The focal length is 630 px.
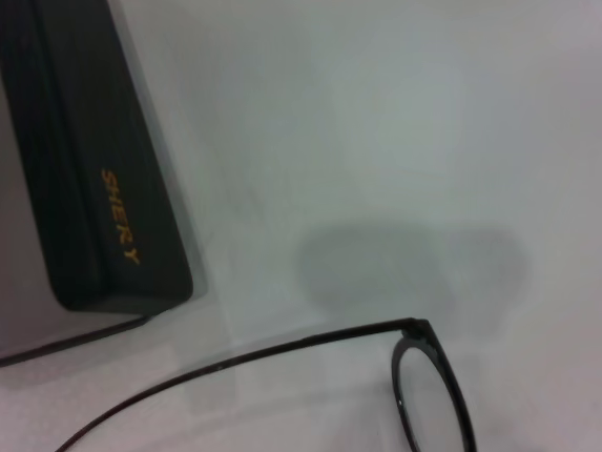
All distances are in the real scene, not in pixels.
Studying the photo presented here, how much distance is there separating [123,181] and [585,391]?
0.216 m

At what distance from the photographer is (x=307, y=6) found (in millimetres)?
309

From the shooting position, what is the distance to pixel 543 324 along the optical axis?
0.945ft

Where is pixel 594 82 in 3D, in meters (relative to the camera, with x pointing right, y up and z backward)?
(0.157, 0.077, -0.340)

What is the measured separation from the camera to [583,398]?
0.281 metres

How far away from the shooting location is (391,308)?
10.71 inches

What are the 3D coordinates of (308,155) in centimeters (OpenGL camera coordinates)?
(0.3, 3.2, -28.5)

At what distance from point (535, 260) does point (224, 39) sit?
6.96 inches

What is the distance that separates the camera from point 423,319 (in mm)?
274

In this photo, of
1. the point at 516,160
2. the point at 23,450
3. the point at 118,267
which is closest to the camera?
the point at 118,267

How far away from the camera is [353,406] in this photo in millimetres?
255

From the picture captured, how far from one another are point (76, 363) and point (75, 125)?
9.1 centimetres

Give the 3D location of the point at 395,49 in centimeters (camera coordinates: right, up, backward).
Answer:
(4.7, 8.7, -31.4)

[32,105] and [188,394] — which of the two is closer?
[32,105]

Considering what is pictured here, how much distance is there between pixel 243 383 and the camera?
248 mm

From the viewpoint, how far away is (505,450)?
0.870 feet

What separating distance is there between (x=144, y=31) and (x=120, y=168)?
0.099 m

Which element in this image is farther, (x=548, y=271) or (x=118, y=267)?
(x=548, y=271)

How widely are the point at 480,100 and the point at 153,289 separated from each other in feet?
0.648

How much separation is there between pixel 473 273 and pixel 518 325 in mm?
30

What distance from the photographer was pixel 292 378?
25.3 cm

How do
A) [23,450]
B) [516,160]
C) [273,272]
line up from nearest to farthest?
[23,450], [273,272], [516,160]

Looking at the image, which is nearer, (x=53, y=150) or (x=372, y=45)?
(x=53, y=150)
